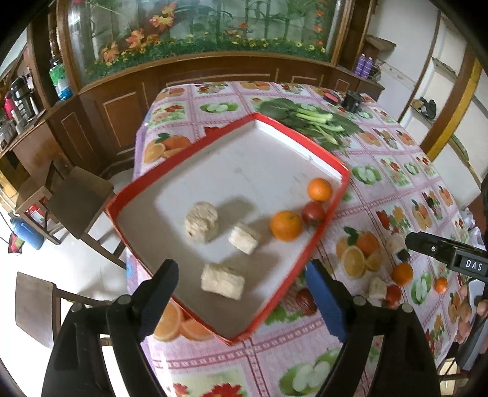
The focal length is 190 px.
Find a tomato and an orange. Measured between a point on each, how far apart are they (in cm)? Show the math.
Tomato: pixel (312, 213), depth ≈ 20.9 cm
Orange: pixel (285, 225), depth ≈ 19.3 cm
Offset across the image ≈ 4.0 cm
Depth offset = 20.9 - 19.3 = 1.6 cm
Straight-line distance = sqrt(offset across the image^2 + depth offset^2) = sqrt(4.0^2 + 1.6^2) = 4.3 cm
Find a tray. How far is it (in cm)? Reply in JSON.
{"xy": [255, 167], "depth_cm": 27.0}
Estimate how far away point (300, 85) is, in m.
0.487
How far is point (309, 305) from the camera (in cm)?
16.6
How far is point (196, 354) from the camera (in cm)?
13.8
